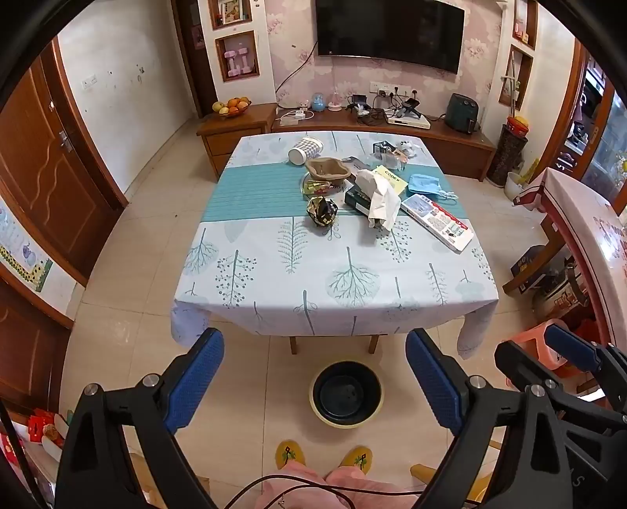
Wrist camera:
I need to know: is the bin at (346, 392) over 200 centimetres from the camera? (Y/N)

N

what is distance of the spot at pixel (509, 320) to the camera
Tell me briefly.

Looks like 97.9 centimetres.

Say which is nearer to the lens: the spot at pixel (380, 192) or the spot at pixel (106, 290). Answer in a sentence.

The closer one is the spot at pixel (380, 192).

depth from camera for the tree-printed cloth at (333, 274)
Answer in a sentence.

Its depth is about 43.7 centimetres.

